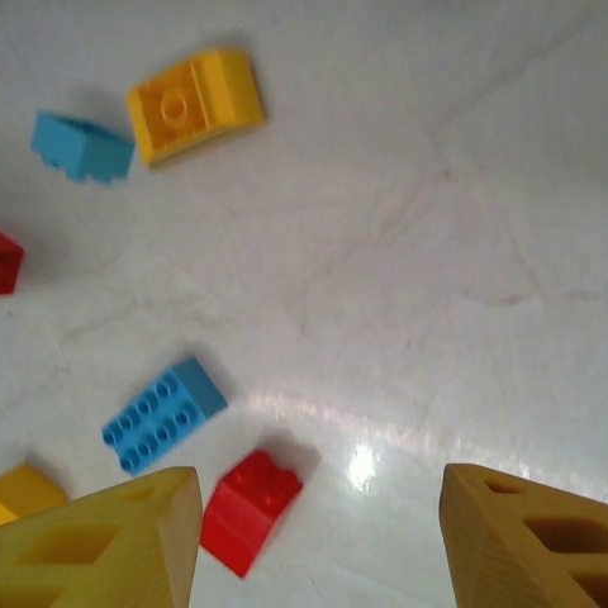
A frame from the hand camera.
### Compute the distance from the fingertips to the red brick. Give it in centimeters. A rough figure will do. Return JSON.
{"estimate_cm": 14}

